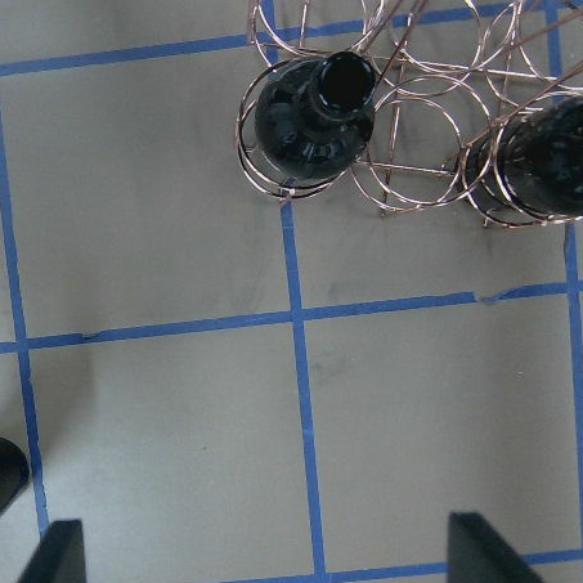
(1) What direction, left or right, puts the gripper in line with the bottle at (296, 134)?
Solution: Right
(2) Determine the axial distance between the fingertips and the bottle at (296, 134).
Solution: 19 centimeters
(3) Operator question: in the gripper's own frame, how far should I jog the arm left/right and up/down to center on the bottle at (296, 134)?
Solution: 3 centimeters to the right / 14 centimeters up
